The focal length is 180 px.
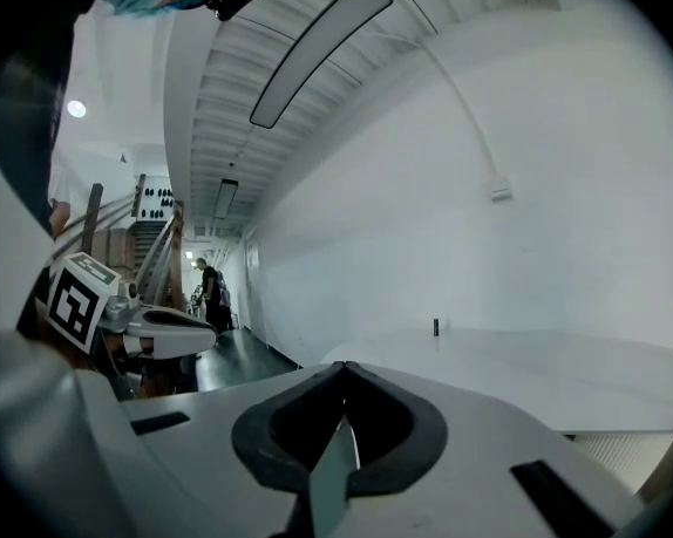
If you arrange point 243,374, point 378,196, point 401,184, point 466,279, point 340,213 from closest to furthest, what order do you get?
point 466,279
point 401,184
point 378,196
point 340,213
point 243,374

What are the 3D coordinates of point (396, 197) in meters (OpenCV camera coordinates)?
(0.335, -0.403, 0.927)

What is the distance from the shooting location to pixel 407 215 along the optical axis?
2.898 ft

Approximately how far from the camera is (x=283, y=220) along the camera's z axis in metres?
2.09

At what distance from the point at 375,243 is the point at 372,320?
48.2 cm

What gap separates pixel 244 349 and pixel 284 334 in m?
1.12

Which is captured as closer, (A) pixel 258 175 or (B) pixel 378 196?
(B) pixel 378 196

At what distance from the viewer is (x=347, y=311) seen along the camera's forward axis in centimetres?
124.5

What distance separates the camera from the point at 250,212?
332.1 centimetres

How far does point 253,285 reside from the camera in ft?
10.29

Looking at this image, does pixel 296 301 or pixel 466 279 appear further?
pixel 296 301

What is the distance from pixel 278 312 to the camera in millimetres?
2241

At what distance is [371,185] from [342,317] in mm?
932

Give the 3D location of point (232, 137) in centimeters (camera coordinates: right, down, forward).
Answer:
(-115.6, -146.1, 157.1)

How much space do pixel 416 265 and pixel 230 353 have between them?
301.3 cm

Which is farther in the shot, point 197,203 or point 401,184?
point 197,203

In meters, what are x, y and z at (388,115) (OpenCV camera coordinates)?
(0.330, -1.010, 0.930)

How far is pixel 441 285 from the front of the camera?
0.75 metres

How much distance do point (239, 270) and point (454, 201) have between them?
4.42m

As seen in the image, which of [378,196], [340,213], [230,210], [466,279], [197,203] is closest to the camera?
[466,279]

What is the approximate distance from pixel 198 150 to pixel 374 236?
2289 mm

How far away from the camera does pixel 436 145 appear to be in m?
0.73

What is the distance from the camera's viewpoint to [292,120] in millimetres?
1496
